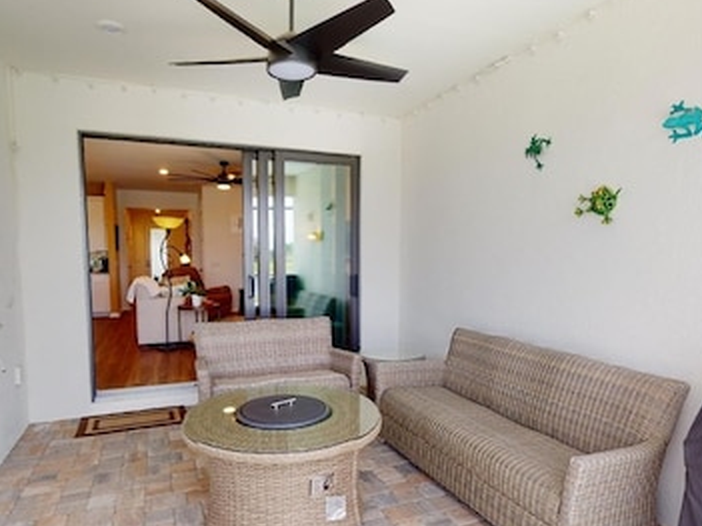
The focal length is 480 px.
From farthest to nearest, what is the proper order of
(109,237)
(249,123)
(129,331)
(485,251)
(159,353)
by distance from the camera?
(109,237) > (129,331) > (159,353) > (249,123) > (485,251)

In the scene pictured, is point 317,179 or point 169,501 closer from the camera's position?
point 169,501

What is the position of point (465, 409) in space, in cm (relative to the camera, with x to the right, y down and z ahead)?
(71, 91, 293)

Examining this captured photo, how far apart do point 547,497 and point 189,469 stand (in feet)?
7.06

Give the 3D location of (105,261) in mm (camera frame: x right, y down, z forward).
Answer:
(-4874, -9, 9536)

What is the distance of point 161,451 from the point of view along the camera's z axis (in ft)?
10.7

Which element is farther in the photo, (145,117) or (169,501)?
(145,117)

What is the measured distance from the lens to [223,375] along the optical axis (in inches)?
144

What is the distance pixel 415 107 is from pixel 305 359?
2.52 m

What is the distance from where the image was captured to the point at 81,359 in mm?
3868

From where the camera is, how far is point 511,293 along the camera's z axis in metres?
3.37

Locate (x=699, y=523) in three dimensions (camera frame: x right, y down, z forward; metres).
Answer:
(1.29, 0.96, 1.72)

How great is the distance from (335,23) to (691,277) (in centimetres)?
198

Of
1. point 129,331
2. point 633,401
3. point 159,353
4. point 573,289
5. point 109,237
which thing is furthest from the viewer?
point 109,237

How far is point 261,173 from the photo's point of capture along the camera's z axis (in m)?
4.40

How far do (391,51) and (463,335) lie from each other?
200cm

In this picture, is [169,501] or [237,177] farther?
[237,177]

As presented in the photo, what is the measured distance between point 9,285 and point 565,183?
3.79m

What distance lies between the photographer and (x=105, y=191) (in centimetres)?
940

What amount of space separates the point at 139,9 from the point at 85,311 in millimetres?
2335

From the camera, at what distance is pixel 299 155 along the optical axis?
15.0 feet

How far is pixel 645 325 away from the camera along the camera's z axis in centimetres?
246

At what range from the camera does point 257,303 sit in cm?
448
